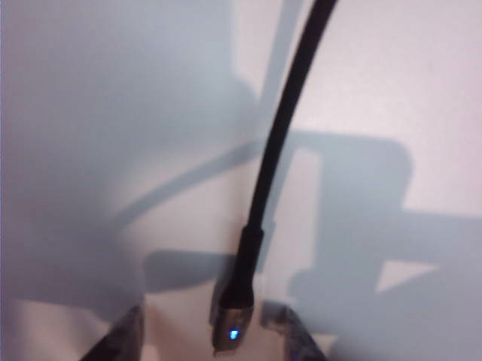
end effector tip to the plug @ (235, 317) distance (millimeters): 6
